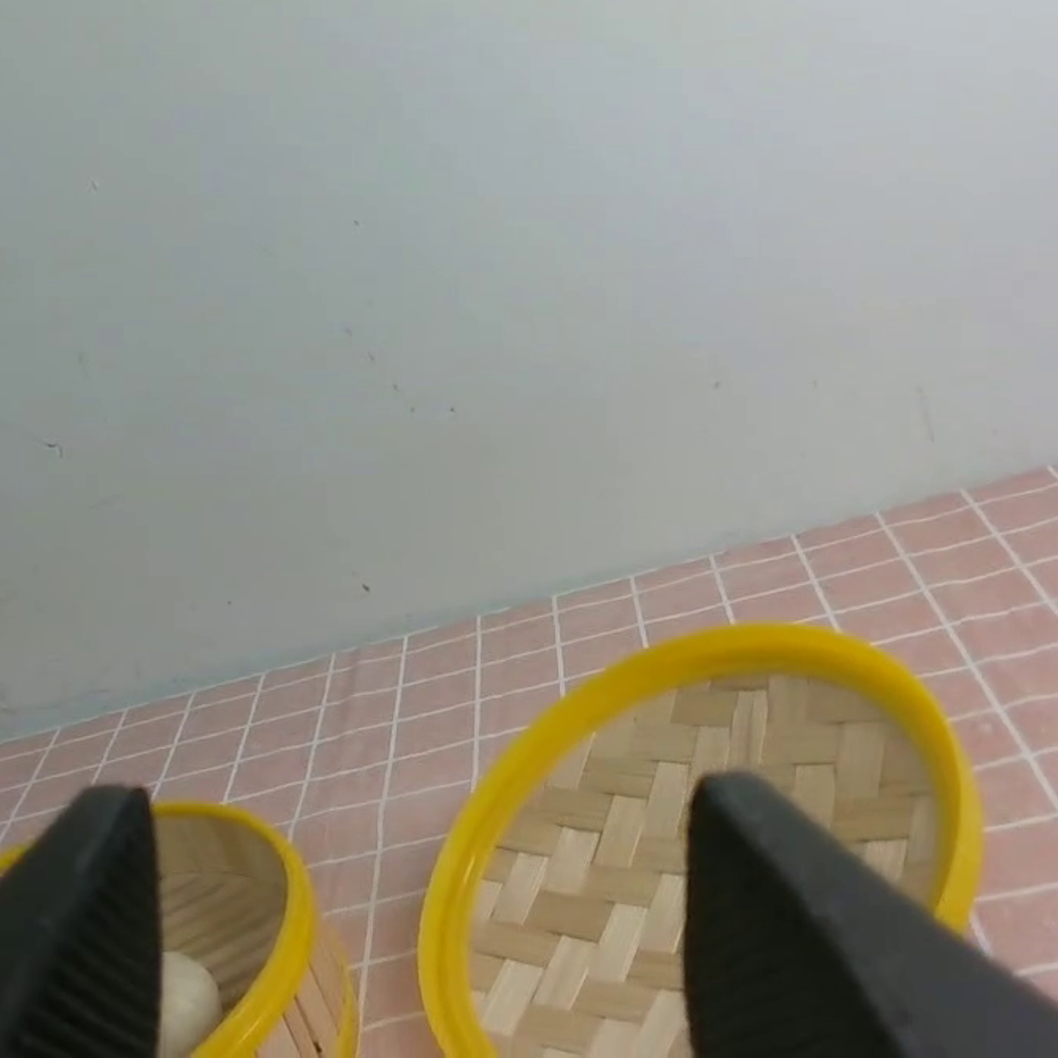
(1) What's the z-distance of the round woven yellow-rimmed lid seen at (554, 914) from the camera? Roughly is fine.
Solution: 585 mm
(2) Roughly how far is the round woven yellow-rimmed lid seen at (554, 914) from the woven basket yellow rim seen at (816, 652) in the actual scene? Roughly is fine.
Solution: 149 mm
